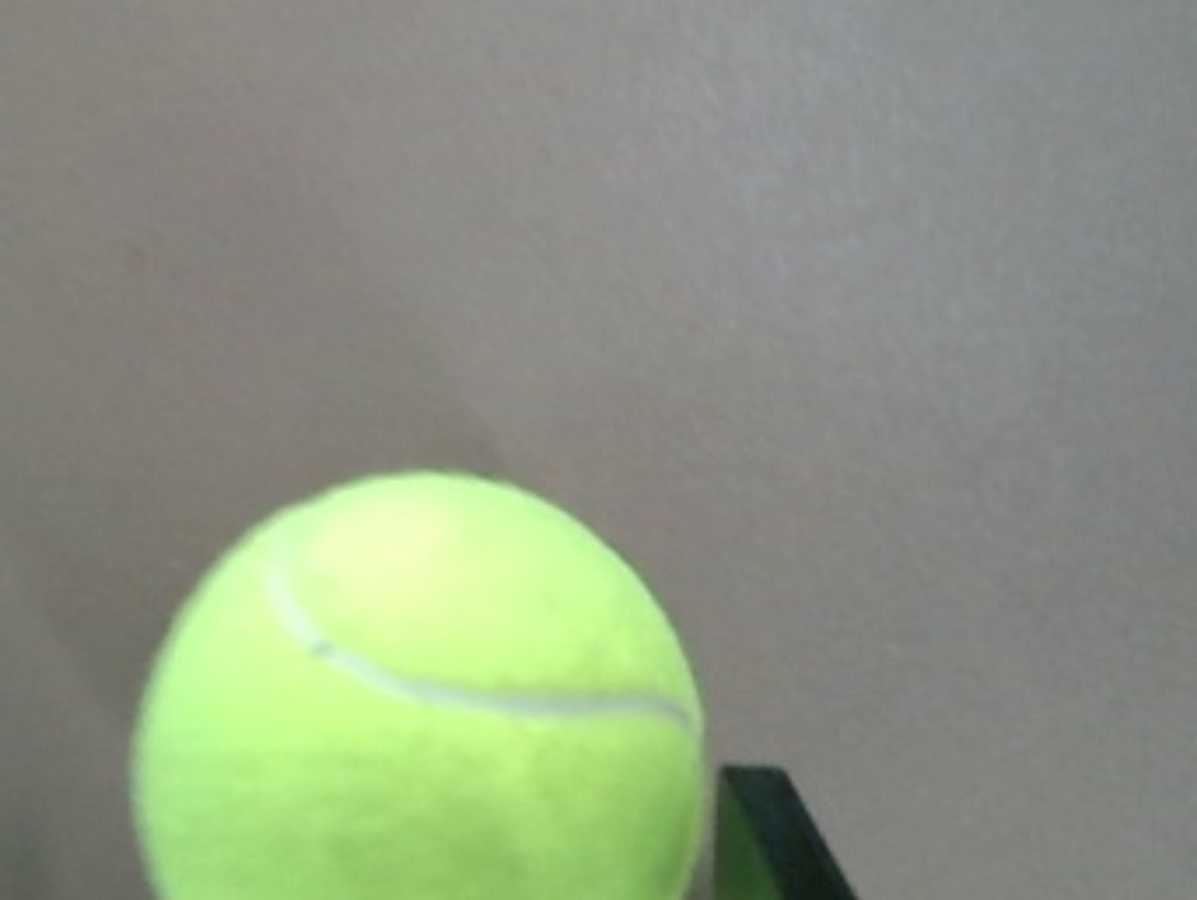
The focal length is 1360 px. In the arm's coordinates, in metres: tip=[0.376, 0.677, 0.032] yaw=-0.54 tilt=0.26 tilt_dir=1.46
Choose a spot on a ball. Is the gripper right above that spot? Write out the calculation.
Ball: at (421, 772)
Where the gripper would land: (328, 796)
Error right in the image: about 0.013 m
Error up in the image: about 0.007 m
Image right, in the arm's axes = (cos(yaw), sin(yaw)) = (cos(-0.54), sin(-0.54)) = (0.858, -0.514)
Image up, in the arm's axes = (-sin(yaw), cos(yaw)) = (0.514, 0.858)
Move = error right * image right + error up * image up = 0.013 * (0.858, -0.514) + 0.007 * (0.514, 0.858) = (0.015, -0.001) m
Target = tip + move = (0.376, 0.677) + (0.015, -0.001) = (0.391, 0.676) m
Distance to move = sqrt(0.015^2 + (-0.001)^2) = 0.015 m
Lined up (within 0.02 m)? 0.015 < 0.02, so yes
